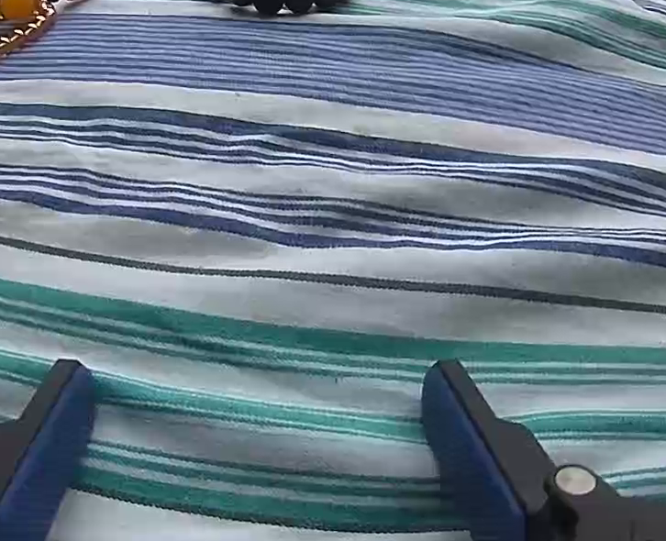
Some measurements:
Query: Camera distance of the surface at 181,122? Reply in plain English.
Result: The camera is separated from the surface at 181,122 by 6.7 in.
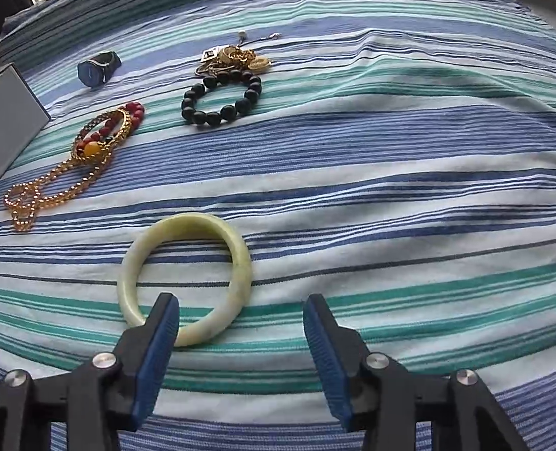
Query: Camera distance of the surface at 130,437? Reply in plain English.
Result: The camera is separated from the surface at 130,437 by 4.8 in.
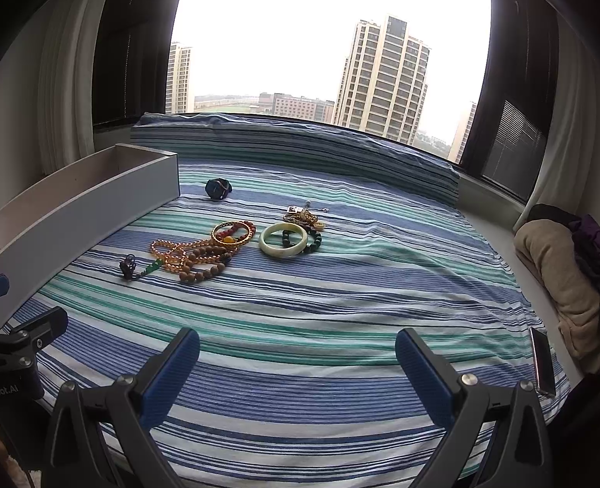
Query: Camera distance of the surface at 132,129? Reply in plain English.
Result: The camera is separated from the surface at 132,129 by 24.9 in.
